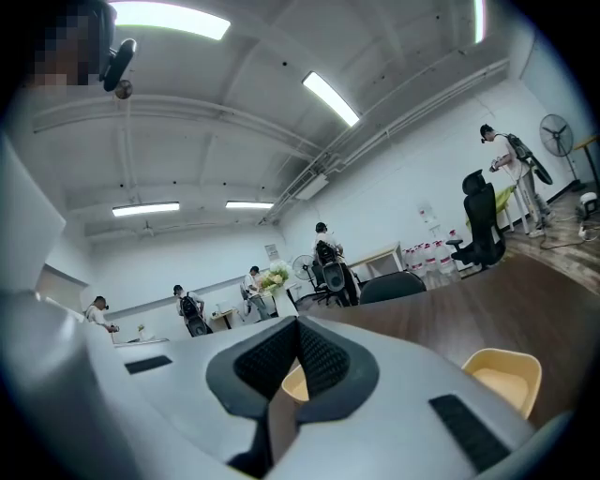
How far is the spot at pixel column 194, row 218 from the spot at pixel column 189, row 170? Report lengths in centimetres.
Just about 131.3 centimetres.
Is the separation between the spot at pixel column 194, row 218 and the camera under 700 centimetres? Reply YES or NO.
YES
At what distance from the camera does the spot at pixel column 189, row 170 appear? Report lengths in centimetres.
Its depth is about 199.3 centimetres.
